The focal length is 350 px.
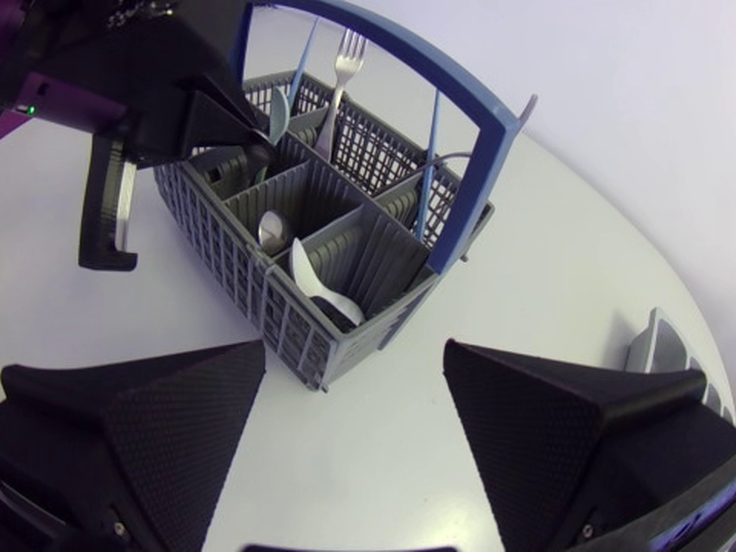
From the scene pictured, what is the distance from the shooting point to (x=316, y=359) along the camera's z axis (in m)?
0.179

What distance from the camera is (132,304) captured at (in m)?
0.244

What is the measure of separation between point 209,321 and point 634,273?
58.3cm

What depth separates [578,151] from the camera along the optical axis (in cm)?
54.5

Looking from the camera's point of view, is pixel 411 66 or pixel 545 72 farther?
pixel 545 72

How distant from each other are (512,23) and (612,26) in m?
0.190

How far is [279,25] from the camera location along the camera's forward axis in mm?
638

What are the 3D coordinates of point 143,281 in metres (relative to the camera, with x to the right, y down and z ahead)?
(-0.194, 0.007, 0.257)

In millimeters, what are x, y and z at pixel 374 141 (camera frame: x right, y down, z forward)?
(6, -105, 260)

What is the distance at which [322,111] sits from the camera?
26.4 cm

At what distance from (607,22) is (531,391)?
643 millimetres

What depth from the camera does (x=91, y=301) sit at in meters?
0.232

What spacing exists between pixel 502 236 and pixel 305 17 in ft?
2.458

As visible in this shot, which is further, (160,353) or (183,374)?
(160,353)

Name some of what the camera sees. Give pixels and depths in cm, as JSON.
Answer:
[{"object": "blue handle", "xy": [492, 161], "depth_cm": 12.7}]

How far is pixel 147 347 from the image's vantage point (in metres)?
0.230

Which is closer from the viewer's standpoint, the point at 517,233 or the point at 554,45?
the point at 517,233

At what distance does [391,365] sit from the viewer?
27.6 centimetres
